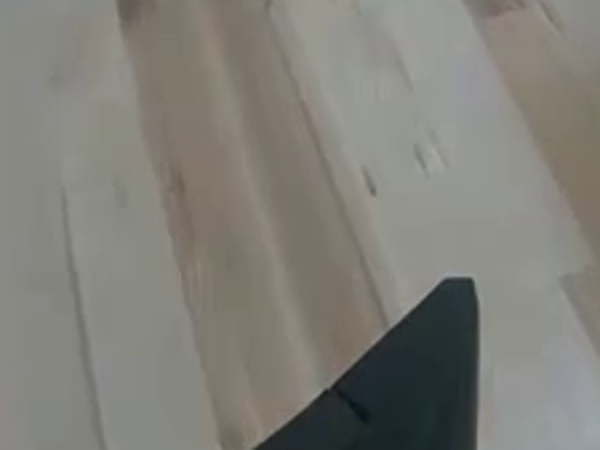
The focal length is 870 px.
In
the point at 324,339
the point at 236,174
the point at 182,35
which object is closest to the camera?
the point at 324,339

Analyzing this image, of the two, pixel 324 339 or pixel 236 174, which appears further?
pixel 236 174

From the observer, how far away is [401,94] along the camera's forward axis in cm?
43.0

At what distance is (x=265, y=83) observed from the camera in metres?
0.449

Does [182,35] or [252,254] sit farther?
[182,35]

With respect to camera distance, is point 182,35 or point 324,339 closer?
point 324,339

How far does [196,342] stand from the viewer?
1.272 ft

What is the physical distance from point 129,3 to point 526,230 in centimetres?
25.6

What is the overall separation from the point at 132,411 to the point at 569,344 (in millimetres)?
182

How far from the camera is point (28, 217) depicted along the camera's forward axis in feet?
1.432

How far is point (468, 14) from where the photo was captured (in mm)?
446

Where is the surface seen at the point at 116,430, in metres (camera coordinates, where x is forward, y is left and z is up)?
(0.376, 0.072, -0.082)

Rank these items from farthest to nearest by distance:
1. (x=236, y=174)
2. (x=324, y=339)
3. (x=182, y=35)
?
1. (x=182, y=35)
2. (x=236, y=174)
3. (x=324, y=339)

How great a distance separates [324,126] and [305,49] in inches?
2.02

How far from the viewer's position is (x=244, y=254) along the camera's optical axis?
15.90 inches

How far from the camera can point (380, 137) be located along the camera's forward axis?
1.379 feet

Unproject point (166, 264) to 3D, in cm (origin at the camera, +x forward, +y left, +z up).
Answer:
(40.9, 5.7, -1.7)

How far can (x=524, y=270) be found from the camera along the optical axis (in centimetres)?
37.2

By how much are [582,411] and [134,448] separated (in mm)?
179

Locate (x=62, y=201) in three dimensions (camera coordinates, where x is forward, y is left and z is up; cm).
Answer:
(43.7, 10.9, 1.2)

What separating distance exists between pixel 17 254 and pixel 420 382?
0.378 metres

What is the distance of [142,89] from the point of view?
0.462 metres

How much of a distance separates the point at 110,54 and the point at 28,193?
8.7 cm
